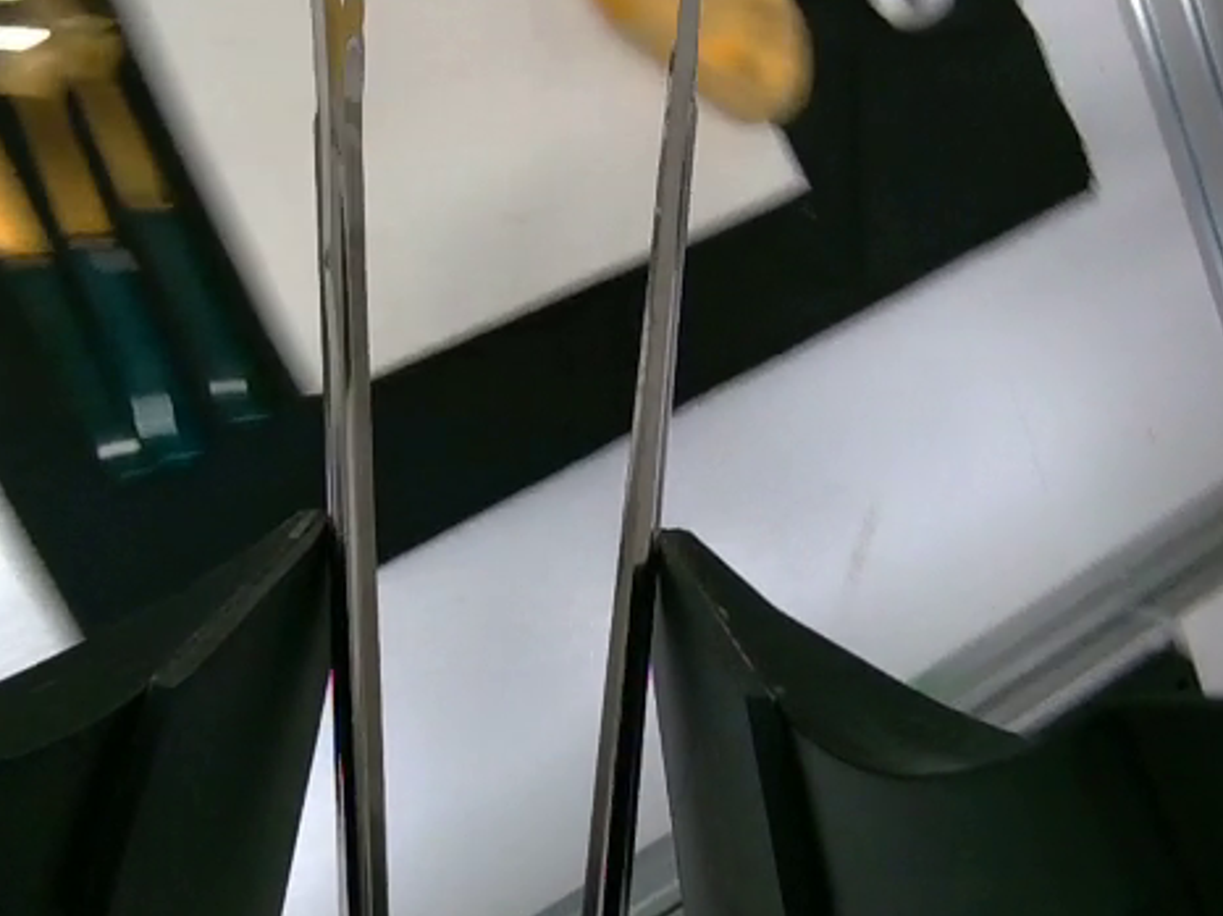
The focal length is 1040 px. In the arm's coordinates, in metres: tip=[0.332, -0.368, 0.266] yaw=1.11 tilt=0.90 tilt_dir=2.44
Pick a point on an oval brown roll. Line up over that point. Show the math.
Oval brown roll: at (754, 38)
Where the gripper would land: (322, 461)
Error right in the image ≈ 0.144 m
Error up in the image ≈ 0.152 m
Image right, in the arm's axes = (cos(yaw), sin(yaw)) = (cos(1.11), sin(1.11)) = (0.445, 0.896)
Image up, in the arm's axes = (-sin(yaw), cos(yaw)) = (-0.896, 0.445)
Move = error right × image right + error up × image up = 0.144 × (0.445, 0.896) + 0.152 × (-0.896, 0.445) = (-0.072, 0.197) m
Target = tip + move = (0.332, -0.368) + (-0.072, 0.197) = (0.260, -0.171) m
Distance to move = √((-0.072)² + 0.197²) = 0.210 m
Lined up already (within 0.02 m)? 0.210 ≥ 0.02, so no
